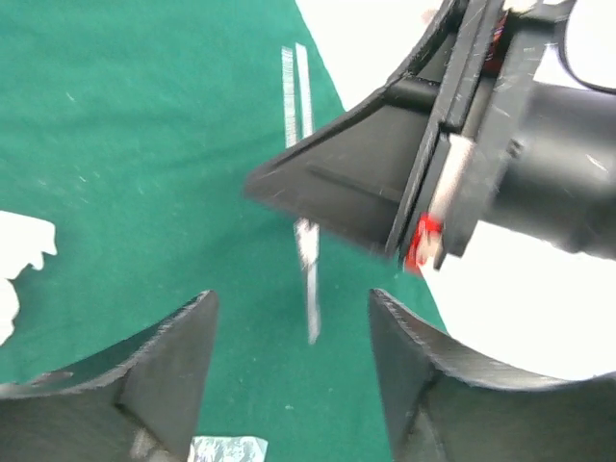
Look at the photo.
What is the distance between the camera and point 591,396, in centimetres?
Approx. 3.8 centimetres.
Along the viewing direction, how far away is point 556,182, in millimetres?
Approx. 117 millimetres.
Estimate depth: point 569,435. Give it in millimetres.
Approx. 42 millimetres.
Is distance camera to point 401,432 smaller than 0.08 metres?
No.
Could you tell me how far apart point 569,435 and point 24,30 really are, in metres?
Approx. 0.344 metres.
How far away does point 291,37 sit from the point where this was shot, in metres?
Approx. 0.342 metres.
